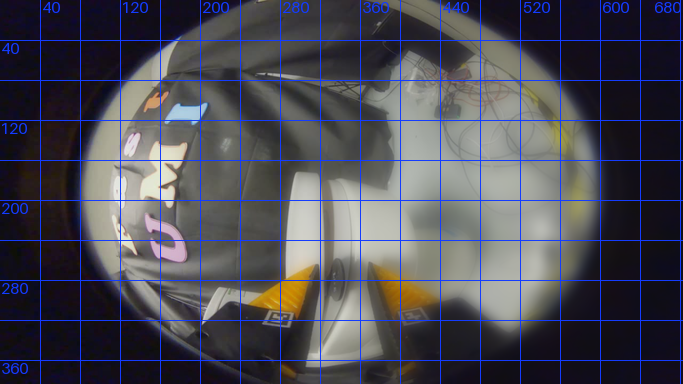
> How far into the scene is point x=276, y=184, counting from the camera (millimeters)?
It's 744 mm away.
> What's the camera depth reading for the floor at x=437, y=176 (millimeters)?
524 mm or so.
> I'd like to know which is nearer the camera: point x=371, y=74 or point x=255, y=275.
It's point x=255, y=275.
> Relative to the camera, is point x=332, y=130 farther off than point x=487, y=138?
Yes.
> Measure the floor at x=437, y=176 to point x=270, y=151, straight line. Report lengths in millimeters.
They're about 703 mm apart.
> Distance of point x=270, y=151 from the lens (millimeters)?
Roughly 724 mm from the viewpoint.
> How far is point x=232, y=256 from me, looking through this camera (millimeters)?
About 677 mm.
